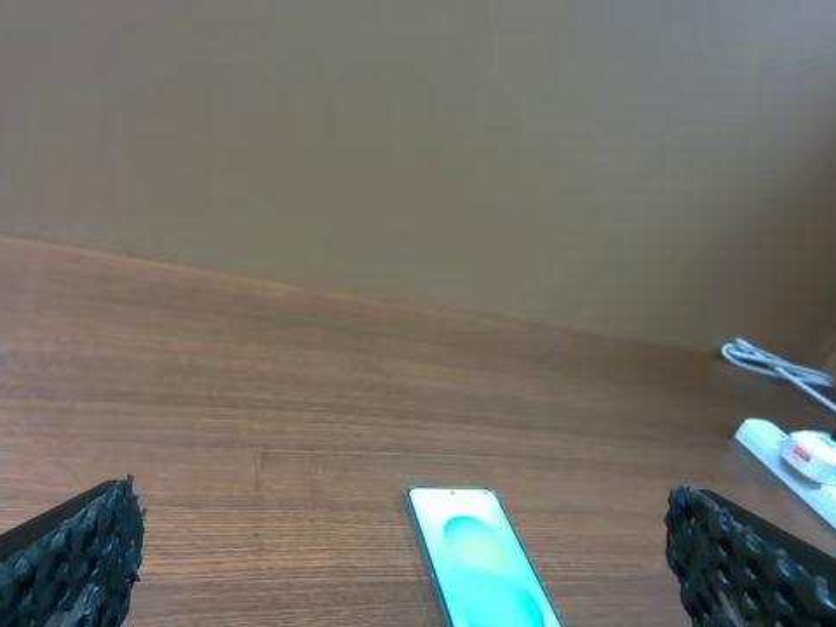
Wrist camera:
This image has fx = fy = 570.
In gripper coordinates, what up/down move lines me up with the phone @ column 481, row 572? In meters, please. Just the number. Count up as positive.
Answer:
-0.220
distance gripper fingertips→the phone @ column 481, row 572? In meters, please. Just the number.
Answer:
0.281
